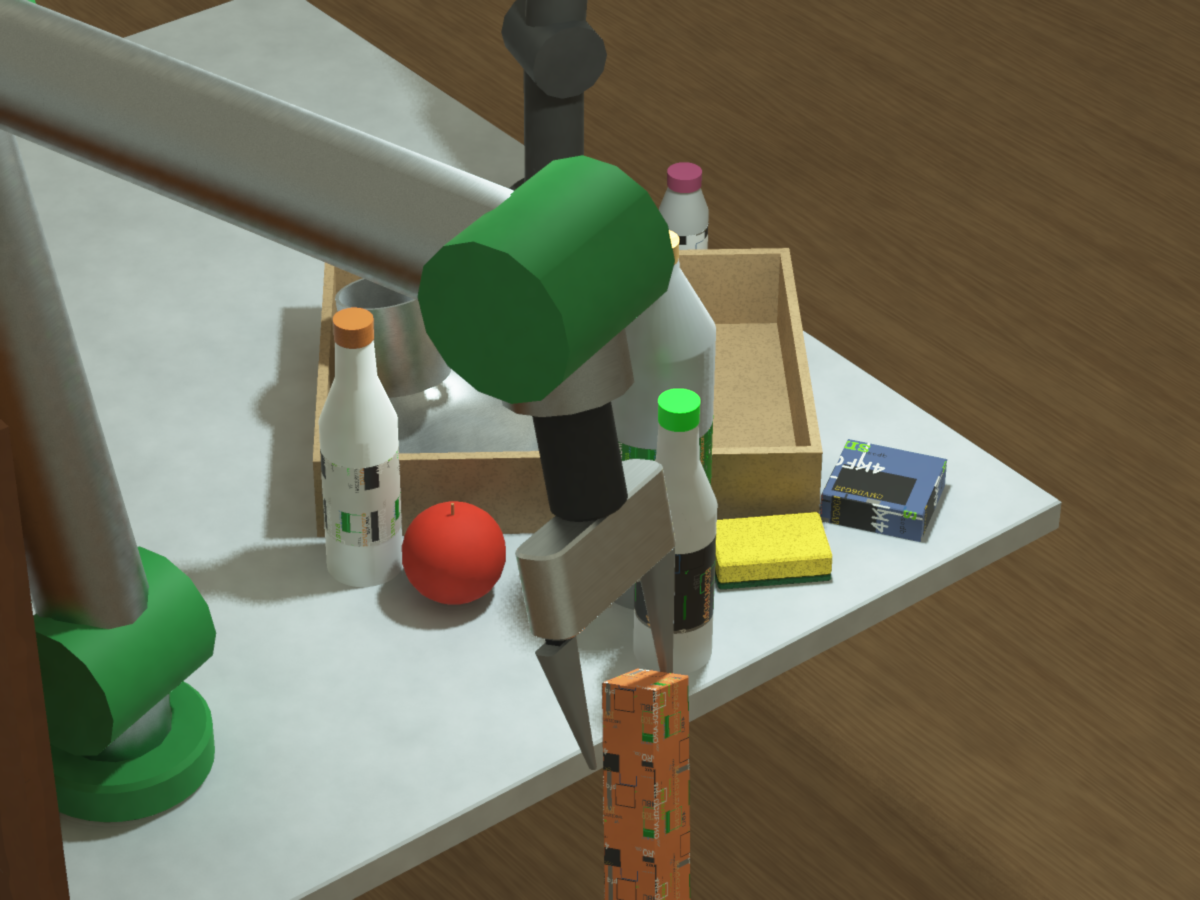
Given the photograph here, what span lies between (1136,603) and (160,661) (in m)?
1.617

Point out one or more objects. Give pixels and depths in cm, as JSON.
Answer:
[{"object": "box", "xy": [883, 490], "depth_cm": 248.2}, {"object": "sponge", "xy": [772, 551], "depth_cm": 242.1}]

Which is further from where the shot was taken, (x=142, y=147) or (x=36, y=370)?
(x=36, y=370)

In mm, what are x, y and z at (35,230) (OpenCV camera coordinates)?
(-368, -143, 2028)

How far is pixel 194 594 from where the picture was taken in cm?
219.5

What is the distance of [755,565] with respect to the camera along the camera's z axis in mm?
2413

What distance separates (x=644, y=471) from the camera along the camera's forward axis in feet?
6.235

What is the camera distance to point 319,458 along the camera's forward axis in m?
2.434

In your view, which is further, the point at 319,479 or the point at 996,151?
the point at 996,151

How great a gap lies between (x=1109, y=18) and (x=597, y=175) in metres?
2.962

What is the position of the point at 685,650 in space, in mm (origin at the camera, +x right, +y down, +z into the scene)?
(64, 150, 2328)

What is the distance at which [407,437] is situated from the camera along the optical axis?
257.2 centimetres

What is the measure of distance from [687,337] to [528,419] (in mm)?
345

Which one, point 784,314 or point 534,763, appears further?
point 784,314

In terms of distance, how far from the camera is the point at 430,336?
1.804m

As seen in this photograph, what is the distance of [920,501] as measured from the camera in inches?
97.27

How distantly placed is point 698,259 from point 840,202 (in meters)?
1.545

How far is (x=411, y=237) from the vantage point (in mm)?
1797
